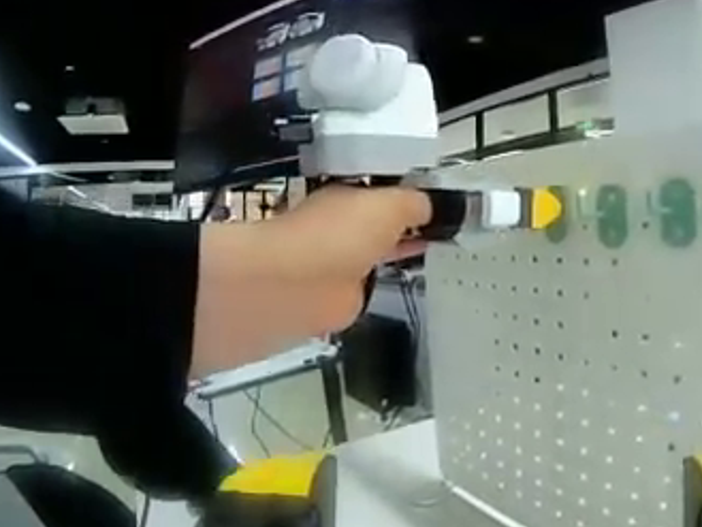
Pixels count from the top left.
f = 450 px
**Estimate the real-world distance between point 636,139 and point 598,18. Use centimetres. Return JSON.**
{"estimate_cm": 321.4}

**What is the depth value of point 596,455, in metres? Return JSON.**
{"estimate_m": 0.289}

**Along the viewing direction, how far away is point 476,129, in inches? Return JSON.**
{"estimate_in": 179.2}

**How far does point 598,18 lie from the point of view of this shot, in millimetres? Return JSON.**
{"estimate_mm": 2528}

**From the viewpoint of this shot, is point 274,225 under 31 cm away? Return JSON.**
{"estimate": true}

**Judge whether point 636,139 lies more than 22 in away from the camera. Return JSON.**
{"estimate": false}

